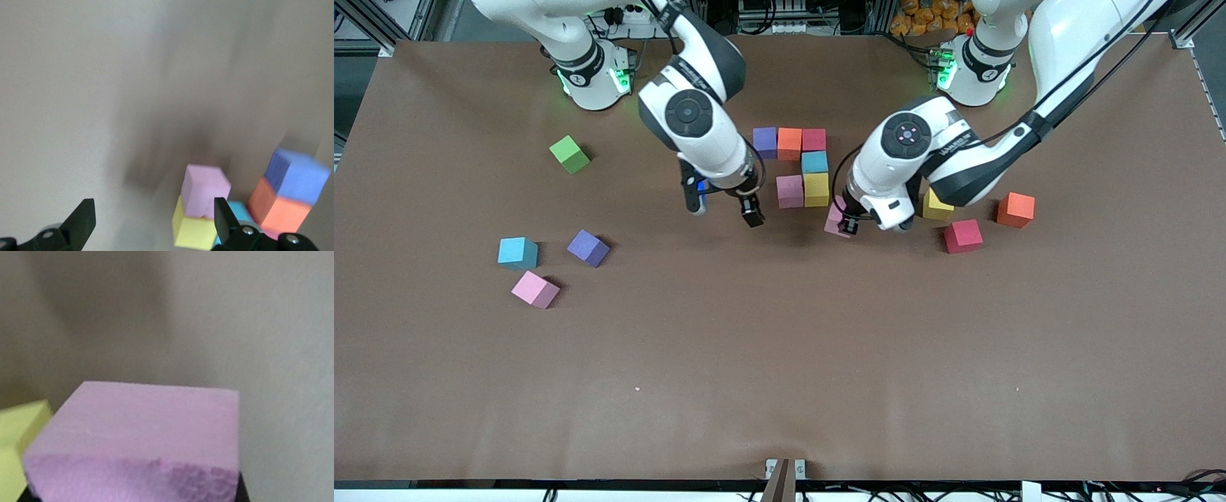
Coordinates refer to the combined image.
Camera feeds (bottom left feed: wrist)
Using depth, how far is the surface at (99, 422) from the surface at (260, 363)? Round it.

17 centimetres

How far is the surface at (249, 395) from where the picture was taken? Round it.

31 centimetres

Estimate the distance from the camera to the surface at (143, 316). Round it.

30 centimetres

Please estimate how far the surface at (113, 289) lies from the surface at (249, 395). Round it.

11 centimetres

What's the as-the-crow-flies distance from the surface at (21, 283) to the surface at (143, 316)? Round it.

8 centimetres

